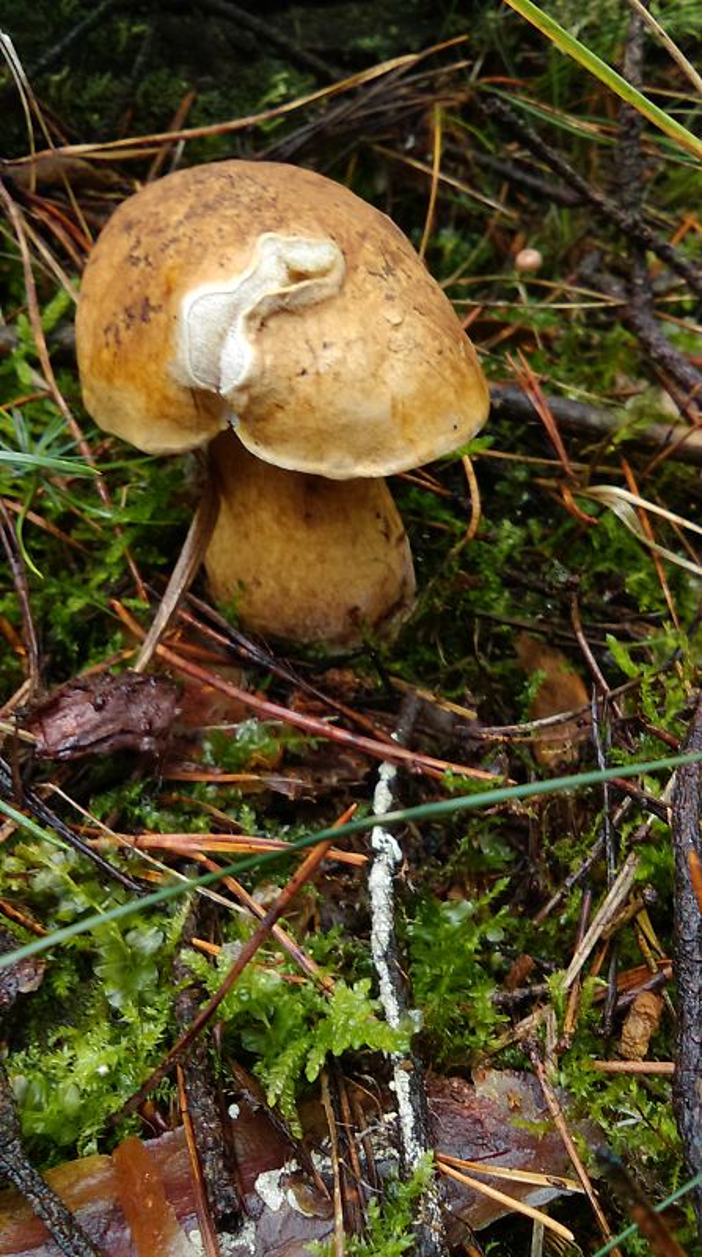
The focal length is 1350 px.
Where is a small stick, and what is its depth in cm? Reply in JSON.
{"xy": [234, 968], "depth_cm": 20.1}
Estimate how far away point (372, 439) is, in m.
0.224
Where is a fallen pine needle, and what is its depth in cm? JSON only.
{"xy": [512, 1174], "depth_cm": 20.1}
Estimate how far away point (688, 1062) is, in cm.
19.4
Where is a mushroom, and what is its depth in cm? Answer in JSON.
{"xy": [283, 382], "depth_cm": 22.1}
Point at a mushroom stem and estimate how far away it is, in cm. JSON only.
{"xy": [307, 552], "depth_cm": 26.4}
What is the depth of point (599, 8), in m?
0.330
